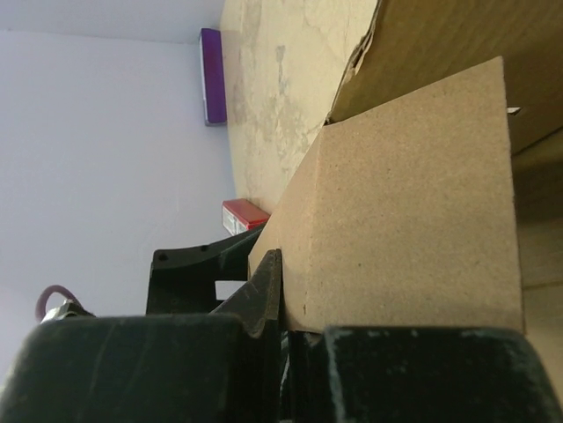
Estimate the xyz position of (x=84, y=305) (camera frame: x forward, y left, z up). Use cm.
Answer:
(64.2, 38.3, -16.5)

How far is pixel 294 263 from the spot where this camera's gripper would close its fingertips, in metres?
0.055

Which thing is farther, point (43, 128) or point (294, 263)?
point (43, 128)

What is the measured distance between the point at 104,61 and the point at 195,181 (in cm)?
30.1

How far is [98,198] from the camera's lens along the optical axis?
667mm

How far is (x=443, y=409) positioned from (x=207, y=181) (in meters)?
0.741

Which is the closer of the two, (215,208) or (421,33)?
(421,33)

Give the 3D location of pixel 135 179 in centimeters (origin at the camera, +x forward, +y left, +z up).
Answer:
(69.4, 30.7, 7.6)

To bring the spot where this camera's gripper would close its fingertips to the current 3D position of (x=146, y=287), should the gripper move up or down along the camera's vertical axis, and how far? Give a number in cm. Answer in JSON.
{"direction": "down", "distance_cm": 12.2}

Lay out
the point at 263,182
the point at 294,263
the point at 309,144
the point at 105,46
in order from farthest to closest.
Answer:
the point at 105,46, the point at 263,182, the point at 309,144, the point at 294,263

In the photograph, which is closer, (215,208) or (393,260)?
(393,260)

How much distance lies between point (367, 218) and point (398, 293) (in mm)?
16

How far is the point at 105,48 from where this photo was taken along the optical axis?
0.698 meters

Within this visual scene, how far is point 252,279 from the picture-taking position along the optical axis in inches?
4.23

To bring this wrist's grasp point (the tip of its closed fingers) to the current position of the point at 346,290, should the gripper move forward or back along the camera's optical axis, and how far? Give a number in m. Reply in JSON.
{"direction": "back", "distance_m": 0.079}

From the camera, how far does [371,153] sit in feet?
0.250

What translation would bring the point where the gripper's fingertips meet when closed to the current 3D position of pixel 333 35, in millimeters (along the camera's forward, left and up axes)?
(129, -38, 165)

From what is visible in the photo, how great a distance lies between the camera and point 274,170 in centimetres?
45.9

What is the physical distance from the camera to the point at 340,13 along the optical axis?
265mm

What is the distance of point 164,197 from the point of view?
27.91 inches

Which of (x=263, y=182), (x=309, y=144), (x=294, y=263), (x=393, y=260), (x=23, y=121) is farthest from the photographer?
(x=23, y=121)

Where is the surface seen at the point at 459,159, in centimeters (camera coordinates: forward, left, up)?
(6.7, -3.3, 1.1)

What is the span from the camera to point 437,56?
0.247 ft

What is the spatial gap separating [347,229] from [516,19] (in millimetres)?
58

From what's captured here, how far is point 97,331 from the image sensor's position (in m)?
0.033

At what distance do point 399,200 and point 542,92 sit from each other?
0.228 feet

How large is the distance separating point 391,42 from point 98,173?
720 mm
